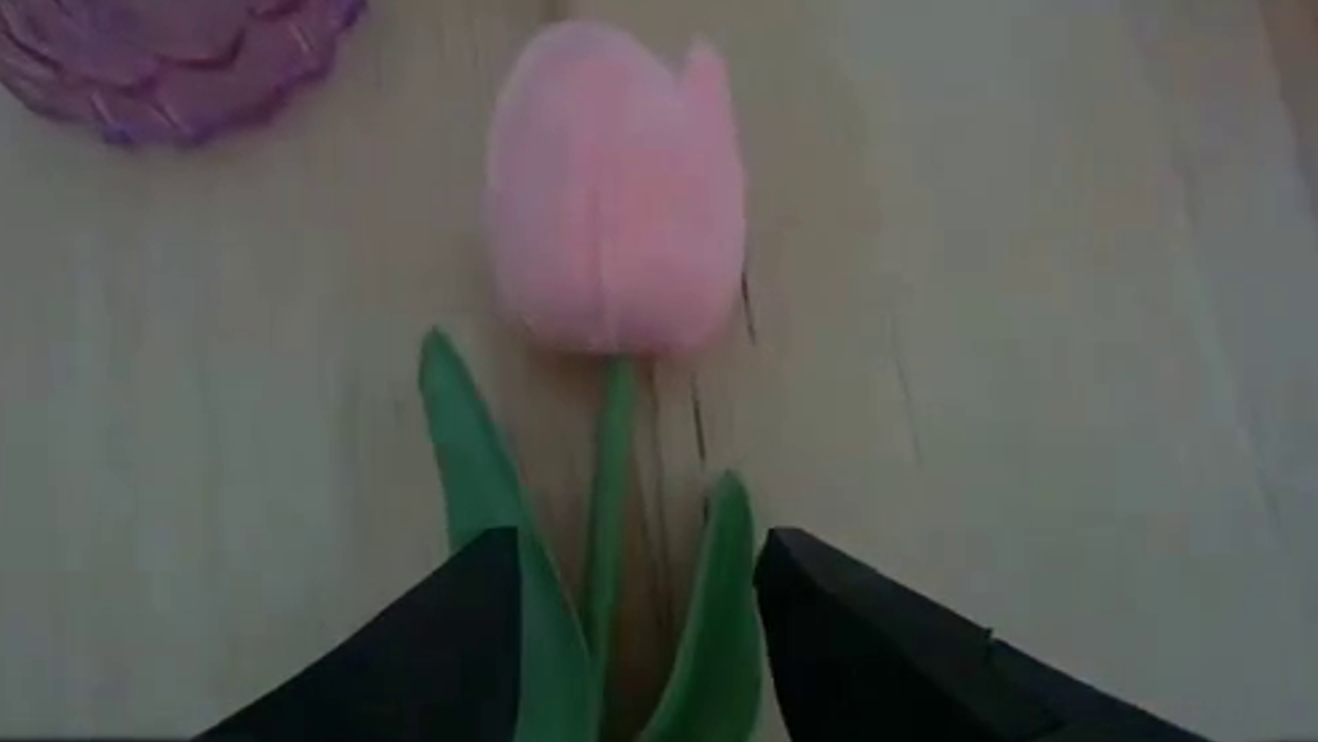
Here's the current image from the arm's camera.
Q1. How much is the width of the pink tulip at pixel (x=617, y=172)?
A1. 3.5 cm

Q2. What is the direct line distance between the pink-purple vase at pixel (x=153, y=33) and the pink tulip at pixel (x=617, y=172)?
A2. 6.9 cm

